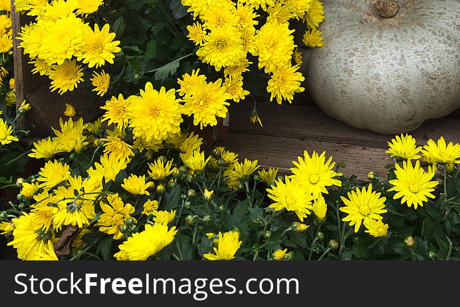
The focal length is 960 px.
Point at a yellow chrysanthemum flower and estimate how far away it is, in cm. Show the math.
Location: (146, 242)
Edges: (115, 258), (175, 228)
Size in the image = sqrt((175 - 115)**2 + (258 - 228)**2) = 67 px
Actual size ~ 6.4 cm
Depth = focal length * actual size / size in the image = 960 * 6.4 / 67 = 91.7 cm
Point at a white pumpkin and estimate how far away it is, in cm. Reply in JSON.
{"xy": [402, 40], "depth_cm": 121.4}
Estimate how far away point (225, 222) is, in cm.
99.4
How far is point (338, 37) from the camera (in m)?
1.252
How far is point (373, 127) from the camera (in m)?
1.244
